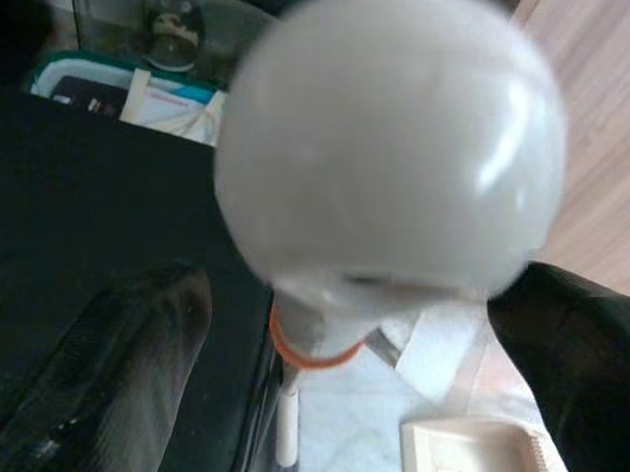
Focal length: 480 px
[INFO] point x=605, y=469 depth (from camera): 6.6 centimeters
[INFO] farther of point x=53, y=64 and point x=94, y=328: point x=53, y=64
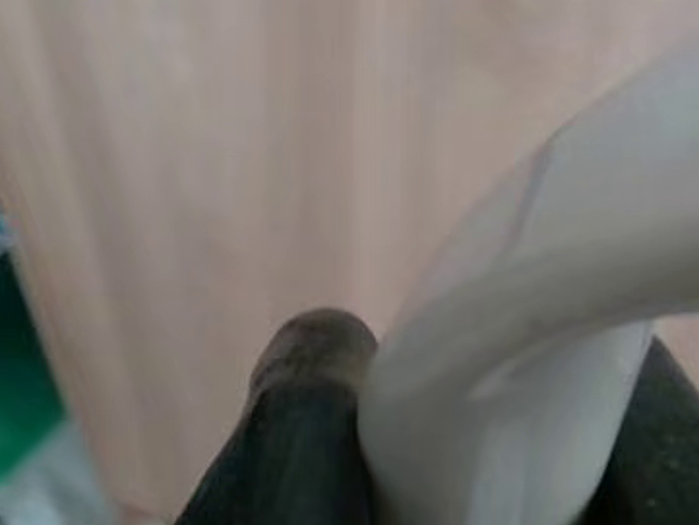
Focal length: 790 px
[INFO] point x=173, y=194 depth (from camera): 46.3 centimeters
[INFO] farther of point x=159, y=369 and point x=225, y=481: point x=159, y=369
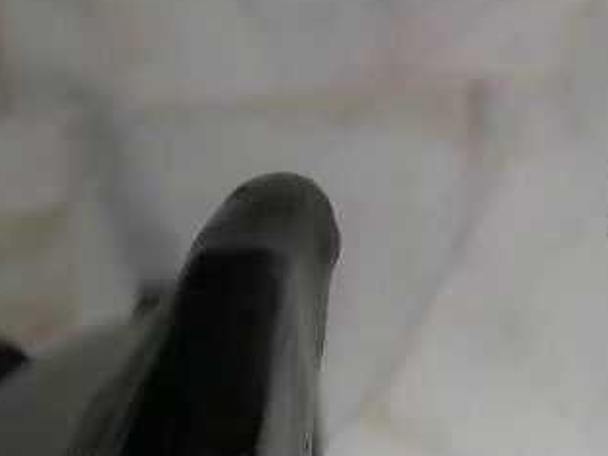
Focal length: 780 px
[INFO] point x=522, y=141 depth (from camera): 59.9 centimeters
[INFO] farther of point x=316, y=303 and point x=403, y=249: point x=403, y=249
